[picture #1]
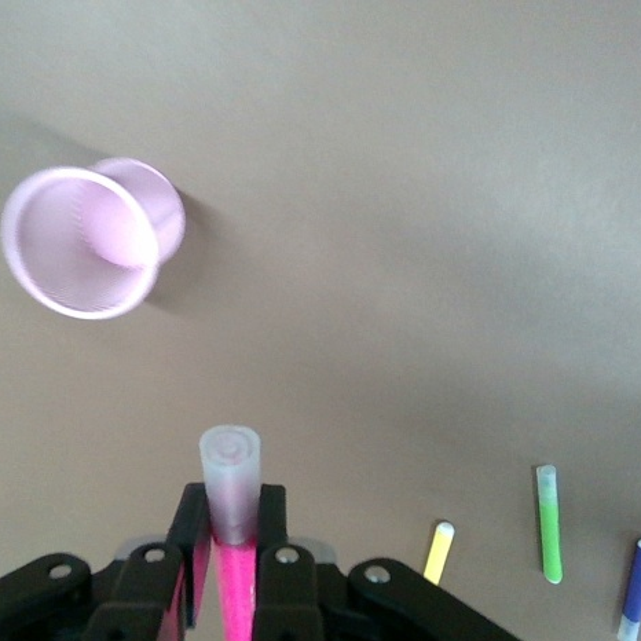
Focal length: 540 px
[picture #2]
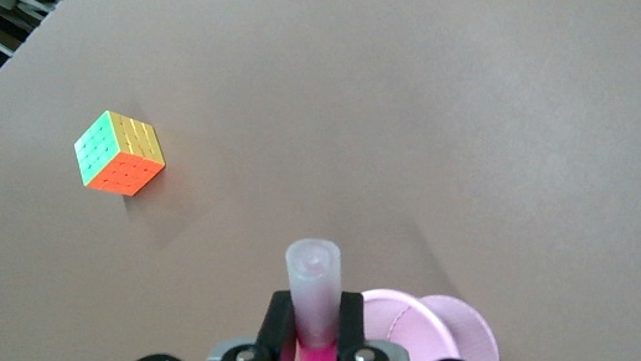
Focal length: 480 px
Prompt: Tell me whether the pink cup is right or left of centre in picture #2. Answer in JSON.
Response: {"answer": "right"}

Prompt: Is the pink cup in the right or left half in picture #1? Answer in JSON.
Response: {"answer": "left"}

